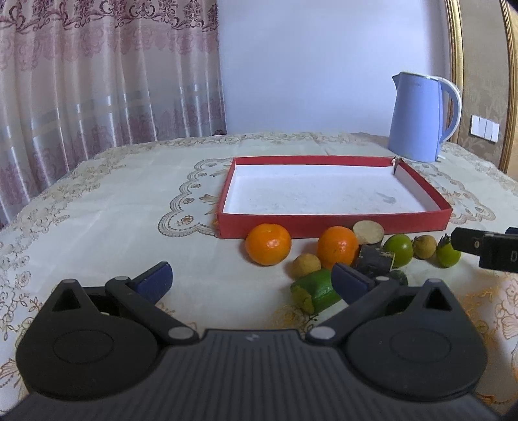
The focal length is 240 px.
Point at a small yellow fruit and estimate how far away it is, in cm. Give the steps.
Pixel: (306, 263)
Edge pixels: (291, 269), (318, 258)
Apparent size = √((318 − 291)² + (269 − 258)²) = 29 px
Real size ≈ 2.7 cm
Distance from the camera = focal length × real size / apparent size = 240 × 2.7 / 29 = 22.3 cm
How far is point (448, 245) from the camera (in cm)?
19.8
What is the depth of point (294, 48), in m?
1.04
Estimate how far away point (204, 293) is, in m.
0.21
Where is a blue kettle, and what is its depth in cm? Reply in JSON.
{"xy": [418, 133], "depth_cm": 49.3}
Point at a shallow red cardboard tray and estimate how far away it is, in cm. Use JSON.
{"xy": [288, 192], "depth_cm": 36.9}
